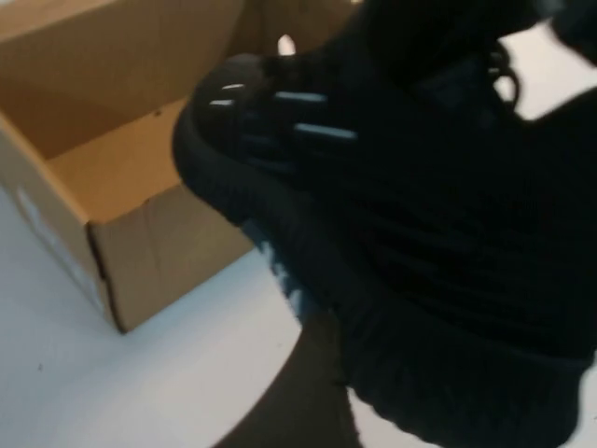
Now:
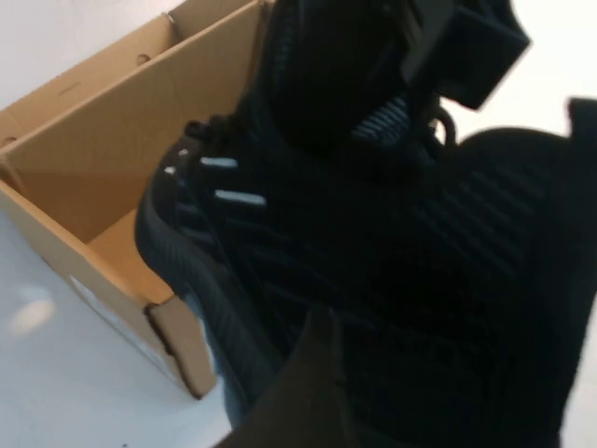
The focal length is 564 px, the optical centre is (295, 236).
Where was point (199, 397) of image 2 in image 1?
[124, 331]
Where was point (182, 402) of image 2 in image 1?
[106, 334]
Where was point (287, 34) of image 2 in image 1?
moved
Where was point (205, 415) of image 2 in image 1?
[127, 349]
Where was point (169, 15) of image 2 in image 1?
out of view
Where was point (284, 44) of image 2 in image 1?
moved
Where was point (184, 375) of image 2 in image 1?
[113, 304]
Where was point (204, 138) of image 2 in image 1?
moved
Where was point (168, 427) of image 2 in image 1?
[88, 353]
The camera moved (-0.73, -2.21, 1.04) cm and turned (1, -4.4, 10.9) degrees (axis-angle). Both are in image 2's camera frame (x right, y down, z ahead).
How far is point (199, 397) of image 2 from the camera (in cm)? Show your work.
In image 1: (124, 331)
Lens distortion: small
Without the rotation = (124, 331) rotated by (-1, 4.4, -10.9) degrees = (191, 365)
Disparity in y = 365 - 397 = -32 px
Pixels from centre = 365 - 236 = 129 px
Depth = (focal length × move down - pixels from centre × move ahead) / disparity = (564 × (-2.21) - 129 × 1.04) / (-32) = (-1246.44 - 134.16) / (-32) = -1380.6 / (-32) = 43.1 cm
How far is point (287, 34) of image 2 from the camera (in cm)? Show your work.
In image 1: it moved, so can't triangulate
Depth by eye ≈ 16.9 cm
